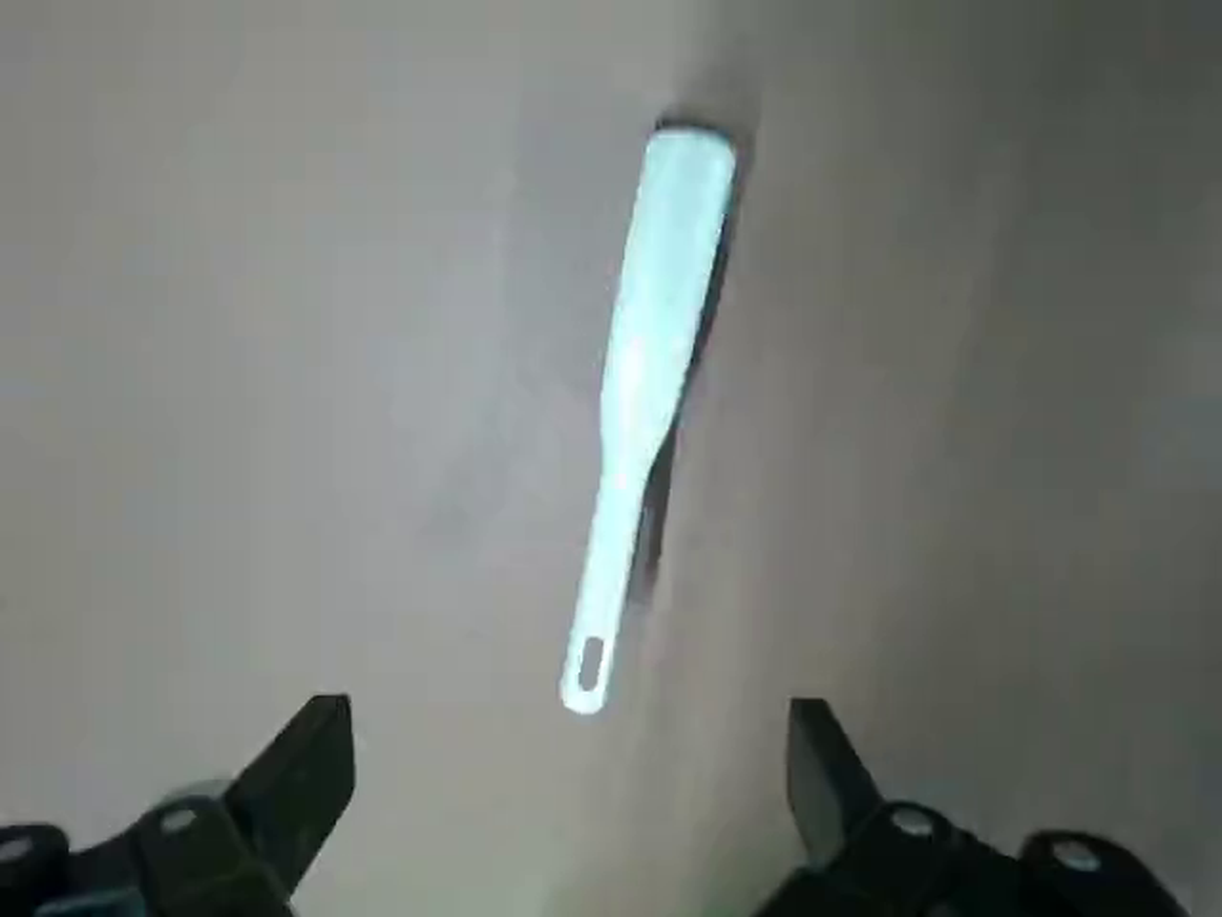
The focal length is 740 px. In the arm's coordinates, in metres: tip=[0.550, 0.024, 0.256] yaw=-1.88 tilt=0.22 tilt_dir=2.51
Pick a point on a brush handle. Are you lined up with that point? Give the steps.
Brush handle: pixel (621, 491)
Spot straight below the gripper: (634, 429)
Error right in the picture ≈ -0.006 m
Error up in the picture ≈ -0.032 m
Picture right, in the arm's axes = (cos(yaw), sin(yaw)) = (cos(-1.88), sin(-1.88)) = (-0.304, -0.953)
Picture up, in the arm's axes = (-sin(yaw), cos(yaw)) = (0.953, -0.304)
Move = error right * picture right + error up * picture up = -0.006 * (-0.304, -0.953) + (-0.032) * (0.953, -0.304) = (-0.029, 0.015) m
Goal = tip + move = (0.550, 0.024) + (-0.029, 0.015) = (0.521, 0.039) m
Length of the move = sqrt((-0.029)^2 + 0.015^2) = 0.033 m
Lined up (within 0.02 m)? 0.033 >= 0.02, so no
